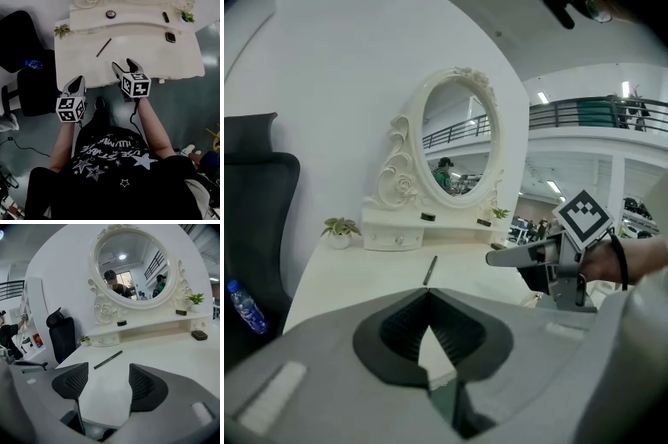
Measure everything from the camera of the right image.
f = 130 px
Given the pencil seen at (430, 270) and the spot at pixel (466, 123), return the one farther from the camera.
A: the pencil seen at (430, 270) B: the spot at pixel (466, 123)

B: the spot at pixel (466, 123)

distance from camera to the spot at pixel (478, 301)?
A: 6.8 in B: 3.3 in C: 0.8 in D: 1.6 in

B: 3.3 in

I want to know how far the spot at pixel (450, 151) is from the camera.
A: 168.0 in B: 112.5 in

A: 168.0 in

Of the spot at pixel (343, 141) and the spot at pixel (375, 263), which sits deeper in the scene?
A: the spot at pixel (343, 141) B: the spot at pixel (375, 263)

A: the spot at pixel (343, 141)

